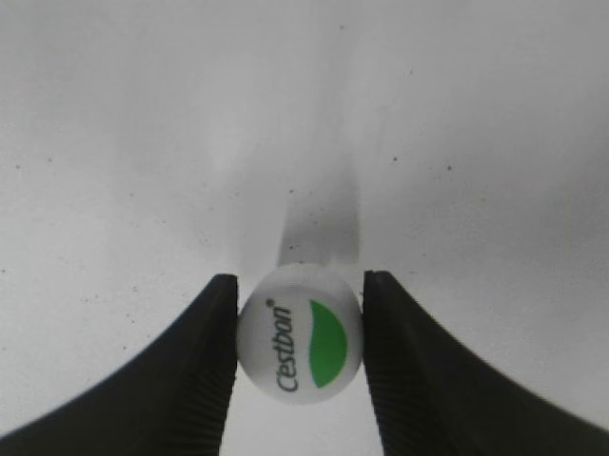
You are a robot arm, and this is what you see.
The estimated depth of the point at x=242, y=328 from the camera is 4.3 inches.
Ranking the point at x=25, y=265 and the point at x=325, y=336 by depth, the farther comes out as the point at x=25, y=265.
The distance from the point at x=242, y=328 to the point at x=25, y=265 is 2.7 inches.
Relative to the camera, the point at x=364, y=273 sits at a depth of 4.7 inches.
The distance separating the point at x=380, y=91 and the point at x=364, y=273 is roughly 1.8 inches.
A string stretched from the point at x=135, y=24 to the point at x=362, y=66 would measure 2.2 inches.
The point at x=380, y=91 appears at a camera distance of 4.4 inches.
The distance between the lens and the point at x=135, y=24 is 4.4 inches.
